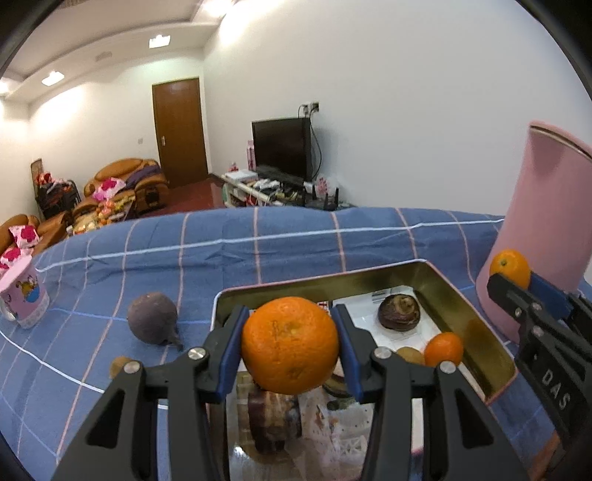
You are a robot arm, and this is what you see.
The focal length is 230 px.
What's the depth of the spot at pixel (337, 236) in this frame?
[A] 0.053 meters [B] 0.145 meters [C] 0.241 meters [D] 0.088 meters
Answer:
[C] 0.241 meters
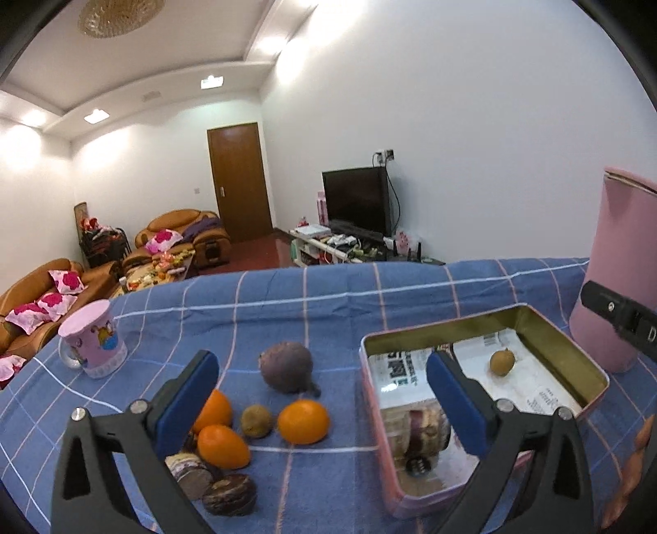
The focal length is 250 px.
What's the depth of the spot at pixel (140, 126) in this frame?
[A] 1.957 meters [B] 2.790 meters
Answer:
[B] 2.790 meters
